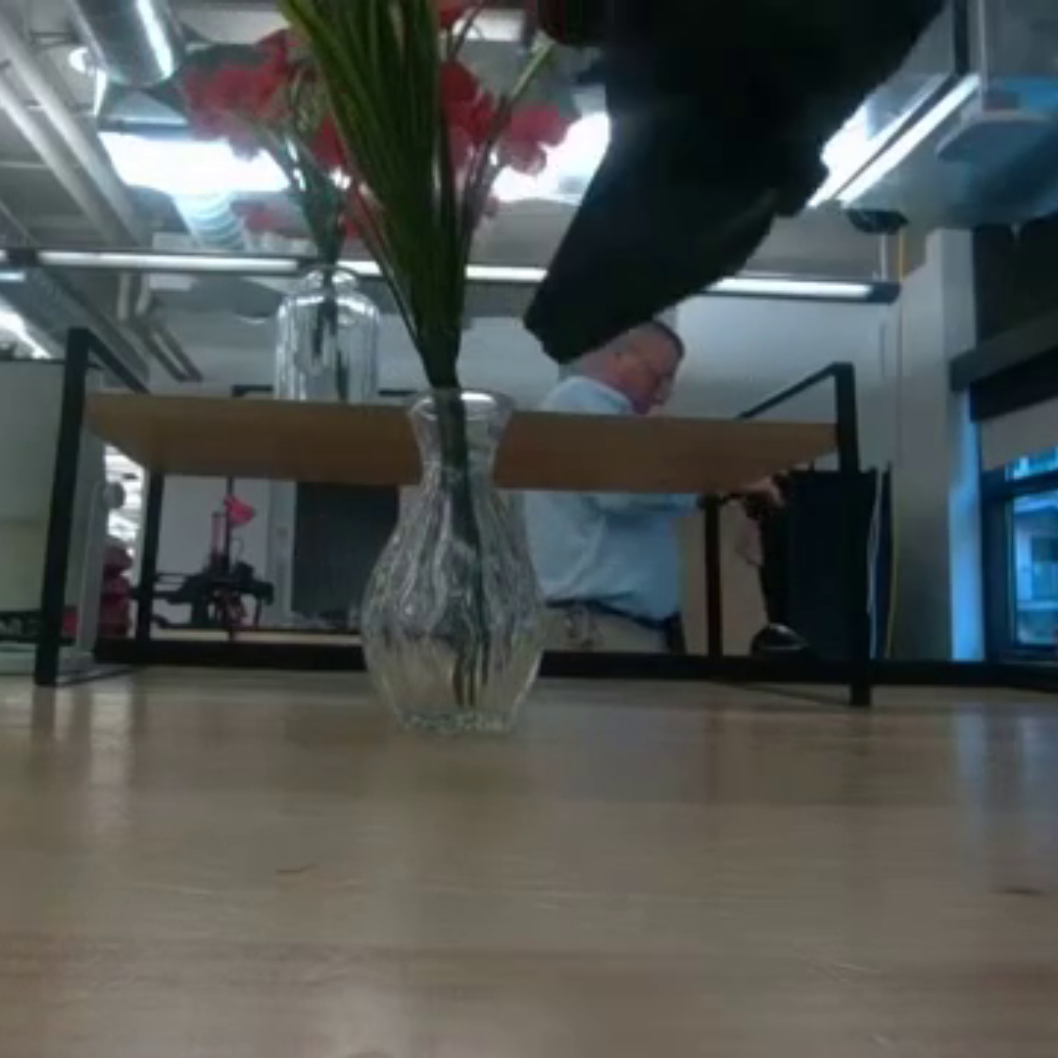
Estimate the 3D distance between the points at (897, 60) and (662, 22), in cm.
7.1
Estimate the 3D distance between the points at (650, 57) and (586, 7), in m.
0.032
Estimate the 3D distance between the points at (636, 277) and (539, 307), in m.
0.030
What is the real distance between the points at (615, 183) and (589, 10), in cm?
8.0
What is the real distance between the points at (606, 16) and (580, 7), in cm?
0.9
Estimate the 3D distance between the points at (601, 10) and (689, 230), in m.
0.095
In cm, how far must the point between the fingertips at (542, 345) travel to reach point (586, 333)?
3.1
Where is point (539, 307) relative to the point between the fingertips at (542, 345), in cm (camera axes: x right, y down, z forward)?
-0.5, -0.5, -3.2
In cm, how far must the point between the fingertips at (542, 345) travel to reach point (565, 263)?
4.2
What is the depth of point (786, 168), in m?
0.315
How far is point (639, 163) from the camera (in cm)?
27.0
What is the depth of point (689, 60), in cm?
24.4
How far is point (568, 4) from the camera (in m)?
0.311
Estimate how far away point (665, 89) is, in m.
0.247
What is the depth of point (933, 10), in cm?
26.7
